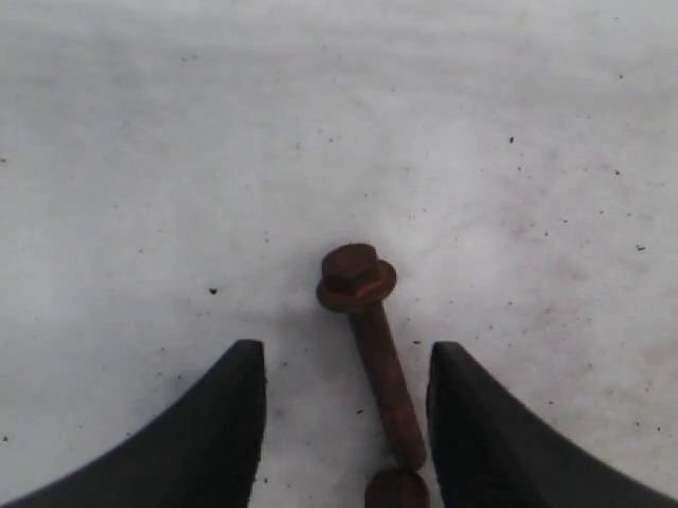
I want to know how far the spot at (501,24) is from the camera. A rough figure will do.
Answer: roughly 12 cm
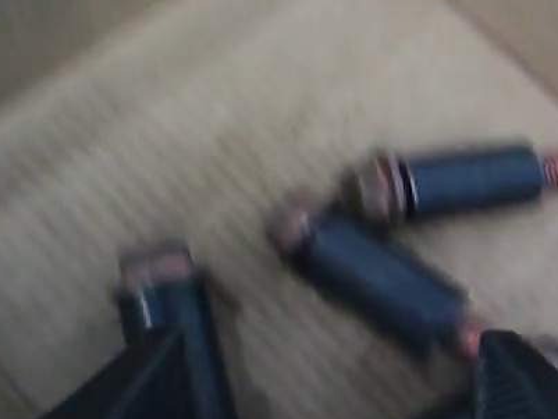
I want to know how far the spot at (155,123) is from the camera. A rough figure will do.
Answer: roughly 18 cm
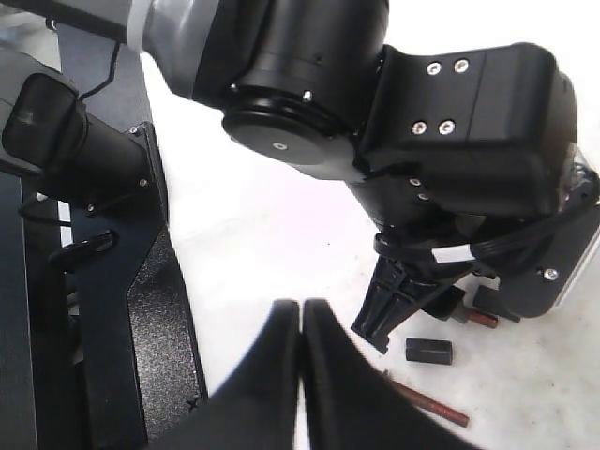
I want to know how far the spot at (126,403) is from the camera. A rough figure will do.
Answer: roughly 45 cm
